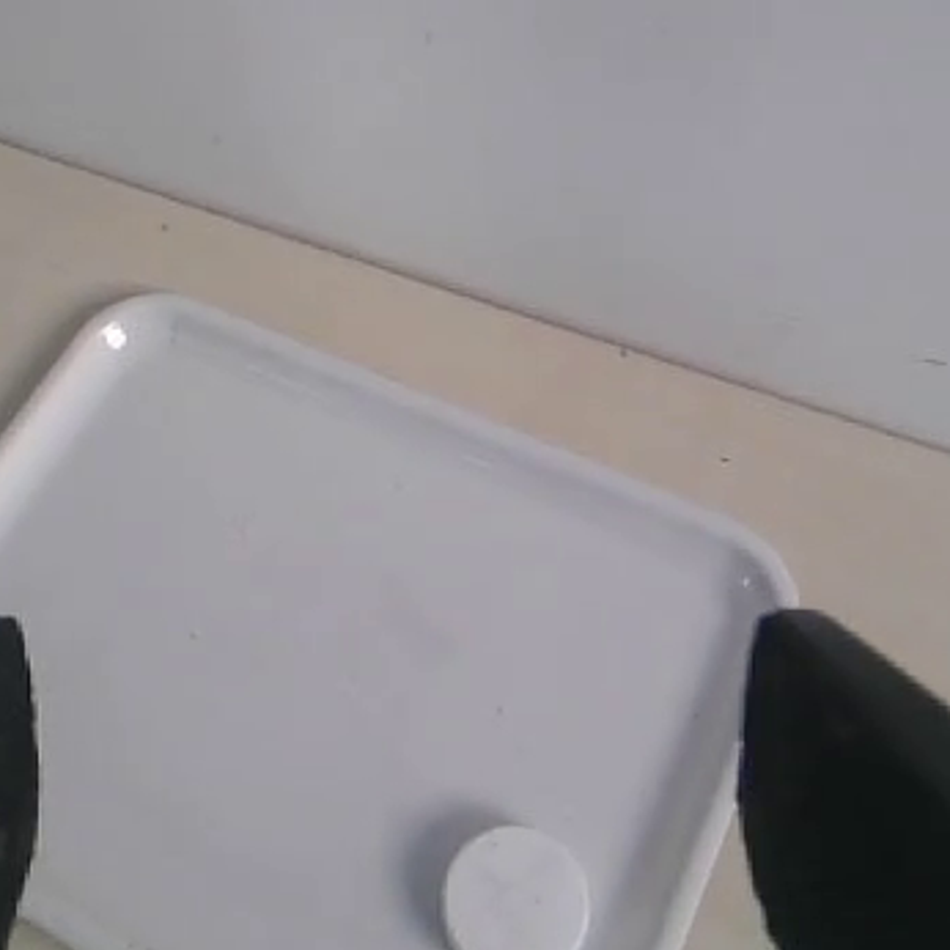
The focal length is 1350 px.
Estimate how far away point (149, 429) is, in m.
0.472
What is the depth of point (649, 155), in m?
0.386
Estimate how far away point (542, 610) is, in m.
0.418
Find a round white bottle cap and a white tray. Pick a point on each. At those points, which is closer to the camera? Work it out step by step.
Round white bottle cap: pixel (512, 890), depth ~ 37.4 cm
White tray: pixel (347, 624), depth ~ 42.3 cm
Comparison: 37.4 < 42.3
Closer: round white bottle cap
